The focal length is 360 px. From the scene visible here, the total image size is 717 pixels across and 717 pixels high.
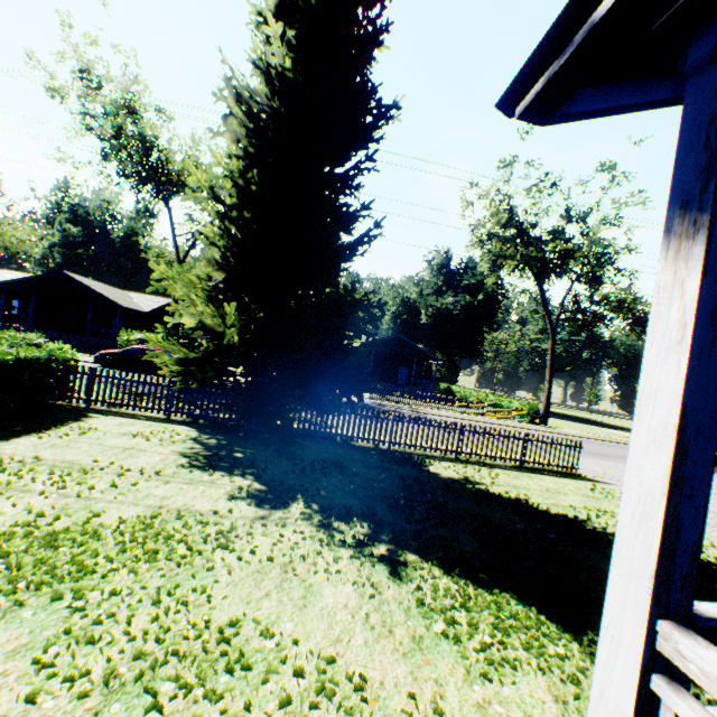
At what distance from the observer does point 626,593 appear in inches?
57.4

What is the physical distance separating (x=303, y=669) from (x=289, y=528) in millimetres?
2728

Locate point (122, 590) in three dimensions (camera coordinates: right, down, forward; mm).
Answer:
(-2537, 2501, 3857)

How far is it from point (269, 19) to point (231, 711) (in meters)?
13.0

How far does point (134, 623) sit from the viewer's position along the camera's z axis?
348cm

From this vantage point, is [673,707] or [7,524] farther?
[7,524]

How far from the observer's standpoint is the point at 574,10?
1.50 metres

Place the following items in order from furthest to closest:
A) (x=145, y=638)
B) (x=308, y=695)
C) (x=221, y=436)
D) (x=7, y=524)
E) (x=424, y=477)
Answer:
(x=221, y=436) → (x=424, y=477) → (x=7, y=524) → (x=145, y=638) → (x=308, y=695)

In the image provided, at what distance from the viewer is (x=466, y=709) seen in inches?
124

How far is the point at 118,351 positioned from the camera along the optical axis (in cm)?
2234

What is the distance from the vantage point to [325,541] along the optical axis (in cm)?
560

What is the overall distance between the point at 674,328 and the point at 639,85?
156cm

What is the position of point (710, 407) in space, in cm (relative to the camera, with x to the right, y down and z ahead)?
(136, 19, 139)

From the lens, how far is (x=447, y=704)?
3.17 metres

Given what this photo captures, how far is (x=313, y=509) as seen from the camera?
6723 mm

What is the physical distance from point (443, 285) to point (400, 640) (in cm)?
5524

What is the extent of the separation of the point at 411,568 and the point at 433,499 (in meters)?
3.24

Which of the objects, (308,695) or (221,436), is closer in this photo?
(308,695)

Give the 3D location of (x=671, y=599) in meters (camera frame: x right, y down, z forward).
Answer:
(1.20, 0.93, 1.38)

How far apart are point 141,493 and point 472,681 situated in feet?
18.5

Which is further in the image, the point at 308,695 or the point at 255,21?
the point at 255,21

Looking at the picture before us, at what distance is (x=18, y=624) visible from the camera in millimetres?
3254

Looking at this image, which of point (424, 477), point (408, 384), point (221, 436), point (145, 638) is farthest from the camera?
point (408, 384)
